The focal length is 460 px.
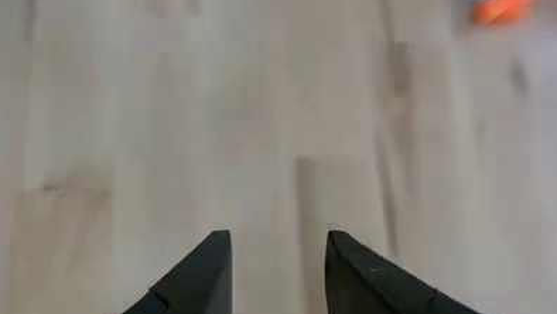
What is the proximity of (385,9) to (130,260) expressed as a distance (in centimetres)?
18.9

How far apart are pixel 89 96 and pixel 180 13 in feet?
0.215

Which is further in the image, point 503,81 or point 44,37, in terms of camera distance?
point 503,81

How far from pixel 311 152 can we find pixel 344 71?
4.9 cm

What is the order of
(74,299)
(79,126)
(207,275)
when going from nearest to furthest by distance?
(207,275)
(74,299)
(79,126)

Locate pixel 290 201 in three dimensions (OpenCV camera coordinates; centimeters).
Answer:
(0.5, 2.2, 22.3)

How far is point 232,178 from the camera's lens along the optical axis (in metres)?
0.222

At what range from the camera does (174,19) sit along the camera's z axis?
24.3cm

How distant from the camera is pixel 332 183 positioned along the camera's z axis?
0.229 metres

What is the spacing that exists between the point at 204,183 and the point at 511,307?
15.8 cm

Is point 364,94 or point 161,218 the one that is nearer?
point 161,218

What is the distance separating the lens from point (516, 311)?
0.223m

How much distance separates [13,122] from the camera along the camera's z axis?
21.5 cm

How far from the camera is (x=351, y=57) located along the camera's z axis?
251 millimetres

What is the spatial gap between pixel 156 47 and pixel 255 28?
0.053 meters

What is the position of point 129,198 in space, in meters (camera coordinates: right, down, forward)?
(-0.071, 0.020, 0.213)

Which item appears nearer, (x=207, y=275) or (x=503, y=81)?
(x=207, y=275)

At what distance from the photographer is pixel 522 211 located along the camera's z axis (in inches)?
9.38

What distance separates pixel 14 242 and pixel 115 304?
0.055 metres

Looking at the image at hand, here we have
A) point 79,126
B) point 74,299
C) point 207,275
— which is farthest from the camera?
point 79,126

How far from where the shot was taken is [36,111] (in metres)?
0.218

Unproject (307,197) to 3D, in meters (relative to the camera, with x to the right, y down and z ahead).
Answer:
(0.014, 0.020, 0.225)

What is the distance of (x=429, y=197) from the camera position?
23.4 centimetres
